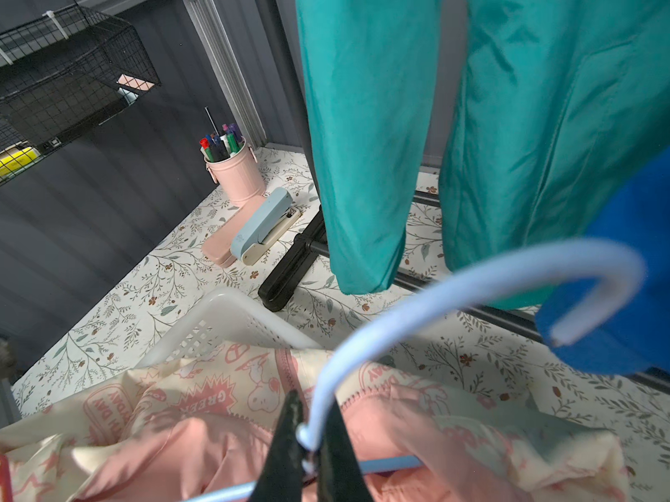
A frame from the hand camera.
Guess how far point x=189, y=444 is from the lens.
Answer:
Roughly 7.0 in
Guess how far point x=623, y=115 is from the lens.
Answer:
Roughly 6.0 in
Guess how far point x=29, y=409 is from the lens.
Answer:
Roughly 16.6 in
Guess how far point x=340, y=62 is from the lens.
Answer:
Roughly 4.3 in
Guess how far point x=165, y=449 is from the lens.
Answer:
Roughly 7.0 in
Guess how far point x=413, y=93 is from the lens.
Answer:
Roughly 4.9 in
